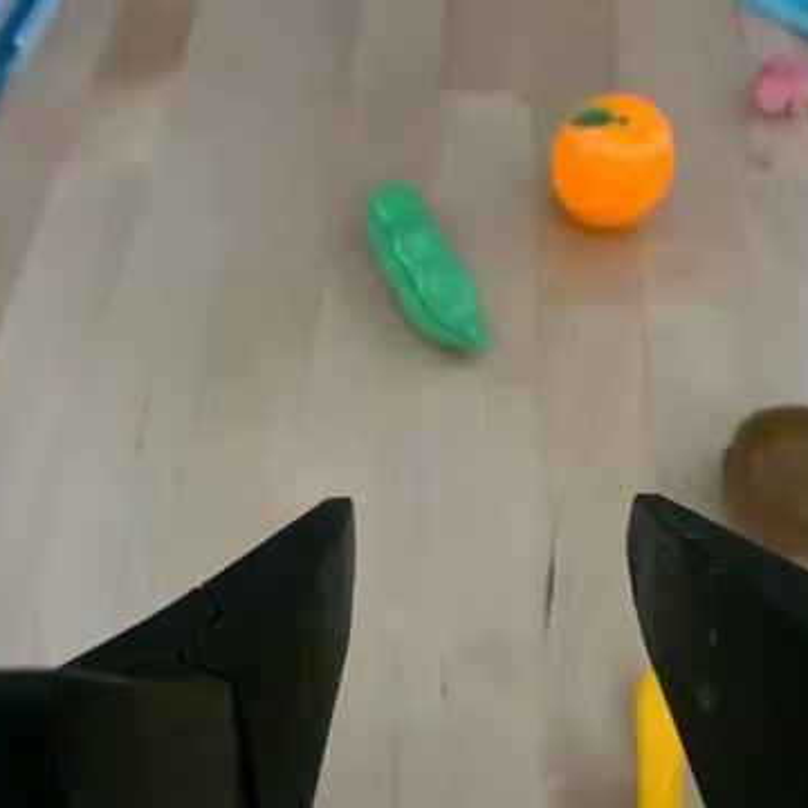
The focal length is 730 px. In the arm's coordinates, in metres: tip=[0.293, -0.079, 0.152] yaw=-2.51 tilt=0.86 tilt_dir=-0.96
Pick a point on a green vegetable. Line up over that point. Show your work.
Green vegetable: at (427, 272)
Where the gripper would land: (432, 695)
Offset right in the picture ~ -0.002 m
Offset up in the picture ~ 0.154 m
Picture right, in the arm's axes = (cos(yaw), sin(yaw)) = (cos(-2.51), sin(-2.51)) = (-0.807, -0.590)
Picture up, in the arm's axes = (-sin(yaw), cos(yaw)) = (0.590, -0.807)
Move = offset right * picture right + offset up * picture up = -0.002 * (-0.807, -0.590) + 0.154 * (0.590, -0.807) = (0.092, -0.123) m
Target = tip + move = (0.293, -0.079) + (0.092, -0.123) = (0.385, -0.202) m
Length of the move = sqrt(0.092**2 + (-0.123)**2) = 0.154 m
Lined up already (within 0.02 m)? 0.154 >= 0.02, so no
